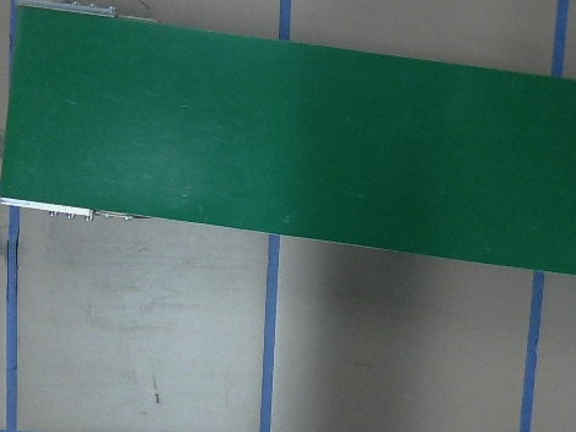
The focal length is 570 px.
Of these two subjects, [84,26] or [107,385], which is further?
[107,385]

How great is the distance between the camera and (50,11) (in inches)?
17.59

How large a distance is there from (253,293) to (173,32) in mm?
235

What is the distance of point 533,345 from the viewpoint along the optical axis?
52.1cm

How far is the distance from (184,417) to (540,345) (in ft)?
1.109

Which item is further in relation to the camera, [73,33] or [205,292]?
[205,292]

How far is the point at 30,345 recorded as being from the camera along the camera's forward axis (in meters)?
0.527

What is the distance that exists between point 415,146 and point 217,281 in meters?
0.214

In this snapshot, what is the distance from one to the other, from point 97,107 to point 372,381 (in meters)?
0.339

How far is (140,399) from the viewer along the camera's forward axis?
0.527 m

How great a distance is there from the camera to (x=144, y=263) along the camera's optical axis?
20.61 inches

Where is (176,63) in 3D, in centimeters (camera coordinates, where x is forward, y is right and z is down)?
(44.7, -8.7, -11.9)

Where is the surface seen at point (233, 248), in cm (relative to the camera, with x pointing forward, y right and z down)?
(52.2, -5.0, 3.0)

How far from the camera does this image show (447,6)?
0.515 m

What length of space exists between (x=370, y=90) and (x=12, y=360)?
408 mm

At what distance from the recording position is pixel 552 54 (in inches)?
20.29

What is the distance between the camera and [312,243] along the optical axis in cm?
52.2

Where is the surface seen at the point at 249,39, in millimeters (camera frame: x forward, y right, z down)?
(446, -30, -136)

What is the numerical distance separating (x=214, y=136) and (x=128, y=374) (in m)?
0.244

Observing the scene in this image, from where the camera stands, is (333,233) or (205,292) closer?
(333,233)

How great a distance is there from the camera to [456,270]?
520 millimetres
